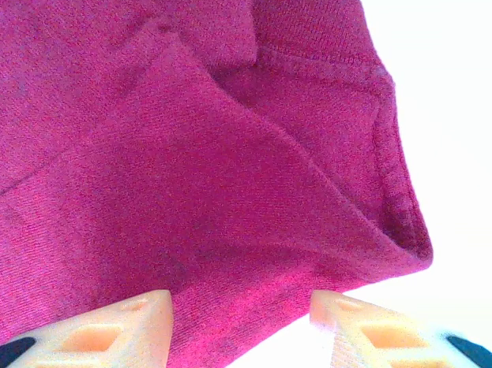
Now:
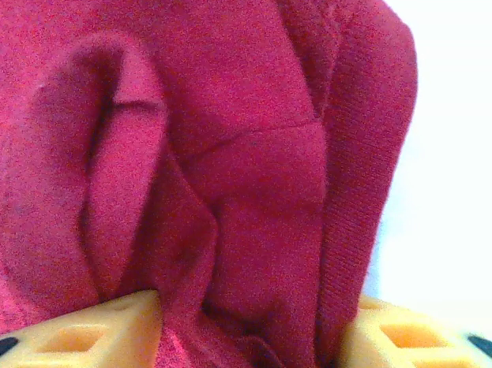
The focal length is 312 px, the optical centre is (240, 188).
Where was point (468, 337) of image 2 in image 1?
on the gripper
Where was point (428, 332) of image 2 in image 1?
on the gripper
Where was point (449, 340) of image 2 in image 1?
on the gripper
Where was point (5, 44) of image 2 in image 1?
out of view
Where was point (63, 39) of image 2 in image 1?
out of view
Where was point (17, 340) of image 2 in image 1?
on the gripper
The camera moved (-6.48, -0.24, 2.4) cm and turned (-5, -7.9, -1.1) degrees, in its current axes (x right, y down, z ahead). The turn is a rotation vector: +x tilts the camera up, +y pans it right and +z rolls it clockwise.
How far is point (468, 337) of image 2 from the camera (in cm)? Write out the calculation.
Match in image 1: it moves with the camera, so can't triangulate
Estimated depth ≈ 6.4 cm
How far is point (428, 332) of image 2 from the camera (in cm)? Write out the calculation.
Match in image 1: it moves with the camera, so can't triangulate
Estimated depth ≈ 6.6 cm
